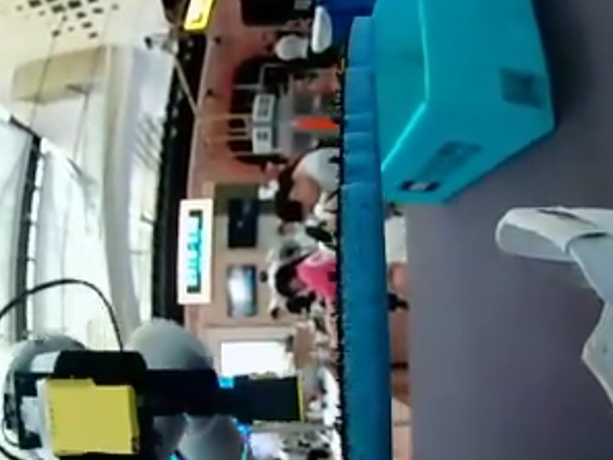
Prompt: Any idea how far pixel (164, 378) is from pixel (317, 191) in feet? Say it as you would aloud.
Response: six feet

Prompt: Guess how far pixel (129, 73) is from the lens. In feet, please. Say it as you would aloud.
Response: twenty feet

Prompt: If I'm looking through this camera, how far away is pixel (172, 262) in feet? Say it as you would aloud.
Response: twenty-one feet

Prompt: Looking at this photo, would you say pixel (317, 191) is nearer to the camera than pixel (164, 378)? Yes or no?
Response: no

